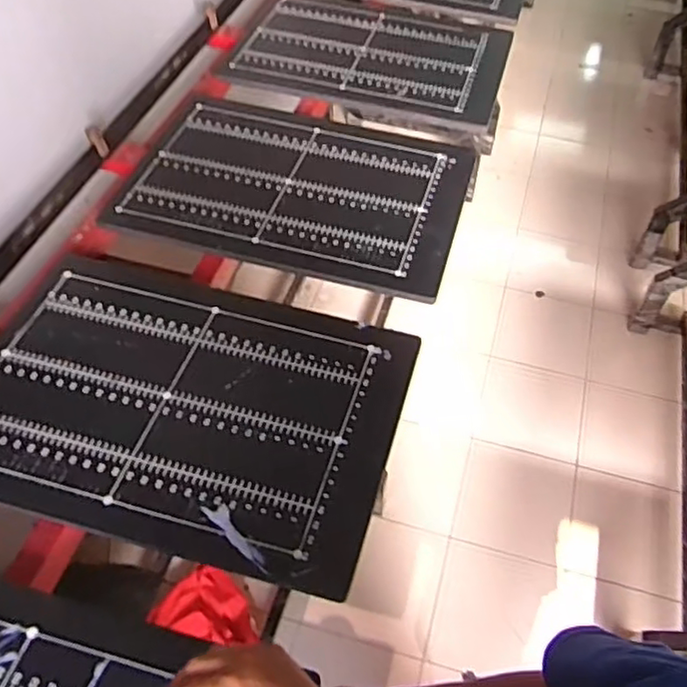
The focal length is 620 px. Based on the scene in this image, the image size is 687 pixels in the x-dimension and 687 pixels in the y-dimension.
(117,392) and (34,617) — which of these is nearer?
(34,617)

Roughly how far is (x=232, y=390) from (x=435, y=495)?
1042 mm

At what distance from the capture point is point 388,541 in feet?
5.586

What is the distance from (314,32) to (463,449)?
1218 mm

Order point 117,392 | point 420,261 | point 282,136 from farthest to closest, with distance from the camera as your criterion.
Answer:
point 282,136 → point 420,261 → point 117,392

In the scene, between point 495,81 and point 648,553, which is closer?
point 495,81

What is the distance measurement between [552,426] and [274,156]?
1.180 metres

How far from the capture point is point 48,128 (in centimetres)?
121.1

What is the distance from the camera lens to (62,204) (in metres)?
1.157

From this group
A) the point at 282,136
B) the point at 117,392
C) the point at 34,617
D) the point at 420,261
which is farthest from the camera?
the point at 282,136

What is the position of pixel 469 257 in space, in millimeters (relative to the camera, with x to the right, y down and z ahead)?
(503, -339, 2427)

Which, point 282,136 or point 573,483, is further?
point 573,483

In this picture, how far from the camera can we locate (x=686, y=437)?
5.879ft

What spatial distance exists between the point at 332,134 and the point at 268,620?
3.711 ft

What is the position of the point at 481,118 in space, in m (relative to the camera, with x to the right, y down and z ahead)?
(0.304, -0.492, 1.348)

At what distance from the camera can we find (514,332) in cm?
218.3

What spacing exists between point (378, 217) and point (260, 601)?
41.56 inches

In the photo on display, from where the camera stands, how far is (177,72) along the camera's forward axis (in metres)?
1.449

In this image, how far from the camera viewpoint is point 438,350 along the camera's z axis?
1.981 meters

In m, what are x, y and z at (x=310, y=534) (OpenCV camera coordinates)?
(-0.039, 0.240, 0.786)

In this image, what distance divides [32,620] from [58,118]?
2.994 feet

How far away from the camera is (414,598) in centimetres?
162.9

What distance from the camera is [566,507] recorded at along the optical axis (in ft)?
5.688
